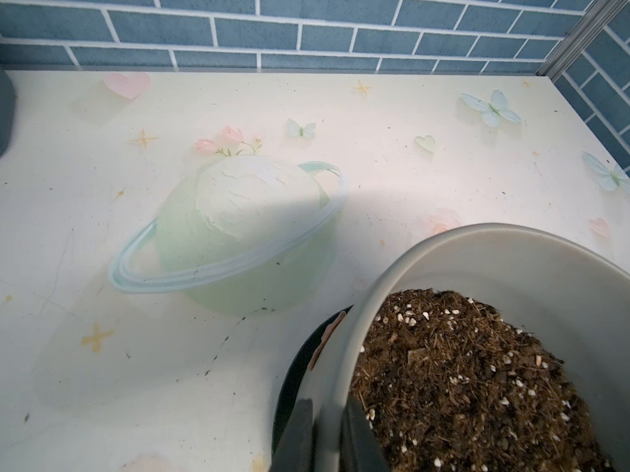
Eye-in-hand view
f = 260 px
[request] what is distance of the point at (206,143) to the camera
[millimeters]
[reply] Depth: 346 mm.
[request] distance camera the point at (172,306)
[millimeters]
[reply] It's roughly 254 mm from the lens.
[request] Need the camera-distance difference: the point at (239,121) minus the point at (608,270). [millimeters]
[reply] 246 mm more distance.
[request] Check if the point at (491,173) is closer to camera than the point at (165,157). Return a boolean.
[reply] False
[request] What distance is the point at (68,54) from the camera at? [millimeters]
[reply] Depth: 384 mm.
